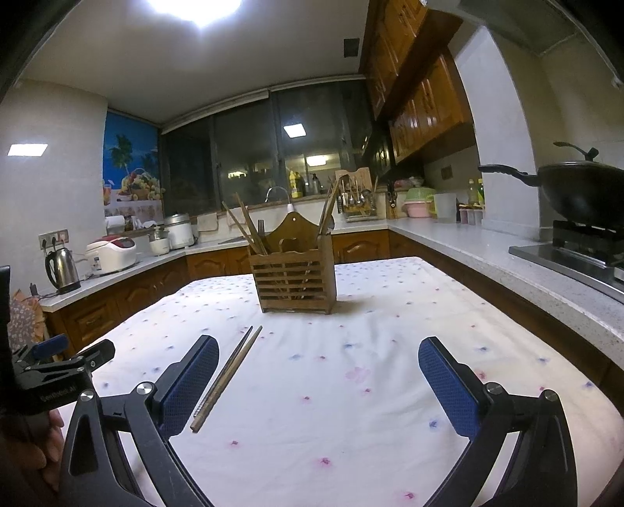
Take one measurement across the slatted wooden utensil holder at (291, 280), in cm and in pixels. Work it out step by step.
True span ≈ 18.9 cm
Opposite edges: (287, 214), (296, 311)
Span in the image = √((296 - 287)² + (311 - 214)²) = 97 px
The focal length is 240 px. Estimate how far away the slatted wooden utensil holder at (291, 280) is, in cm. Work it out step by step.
Distance = focal length × true span / span in the image = 240 × 18.9 / 97 = 46.8 cm
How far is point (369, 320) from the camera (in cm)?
36.3
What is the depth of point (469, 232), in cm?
74.4
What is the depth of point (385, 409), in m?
0.185
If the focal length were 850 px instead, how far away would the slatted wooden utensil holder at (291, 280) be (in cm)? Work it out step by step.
Distance = focal length × true span / span in the image = 850 × 18.9 / 97 = 165.6 cm
